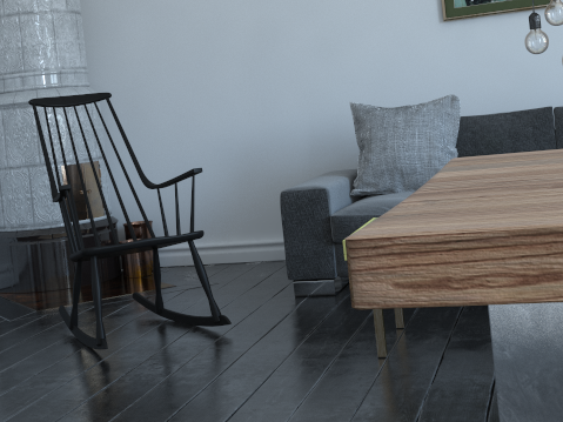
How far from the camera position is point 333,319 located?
4.14 m

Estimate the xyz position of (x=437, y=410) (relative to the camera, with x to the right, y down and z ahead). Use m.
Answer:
(0.41, 0.53, 2.84)

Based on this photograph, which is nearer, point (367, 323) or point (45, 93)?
point (367, 323)

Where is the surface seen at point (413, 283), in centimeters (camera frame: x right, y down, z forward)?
(11, 6, 90)

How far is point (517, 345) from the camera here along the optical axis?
114 centimetres

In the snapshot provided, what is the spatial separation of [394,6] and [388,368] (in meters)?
2.76

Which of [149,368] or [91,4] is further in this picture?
[91,4]

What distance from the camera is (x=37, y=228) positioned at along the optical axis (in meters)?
5.50

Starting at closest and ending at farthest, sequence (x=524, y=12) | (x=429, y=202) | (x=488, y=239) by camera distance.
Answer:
(x=488, y=239) < (x=429, y=202) < (x=524, y=12)

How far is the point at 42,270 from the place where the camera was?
5.50m

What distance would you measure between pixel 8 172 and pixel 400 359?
9.38 feet

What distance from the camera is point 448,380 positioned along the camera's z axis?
10.3 feet

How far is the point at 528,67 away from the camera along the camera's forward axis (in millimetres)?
5435

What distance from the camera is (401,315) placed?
3858mm

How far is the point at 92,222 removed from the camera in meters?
4.36

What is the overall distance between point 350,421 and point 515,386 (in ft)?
5.55

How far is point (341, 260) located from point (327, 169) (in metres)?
1.23

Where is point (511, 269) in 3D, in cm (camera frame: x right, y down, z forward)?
(19, 5, 88)

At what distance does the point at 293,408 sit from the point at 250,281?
7.52ft

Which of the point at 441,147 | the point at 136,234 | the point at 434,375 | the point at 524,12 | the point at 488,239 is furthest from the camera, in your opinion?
the point at 136,234

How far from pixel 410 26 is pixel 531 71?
661 millimetres

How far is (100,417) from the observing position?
3033 mm

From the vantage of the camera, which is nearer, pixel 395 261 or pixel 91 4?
pixel 395 261
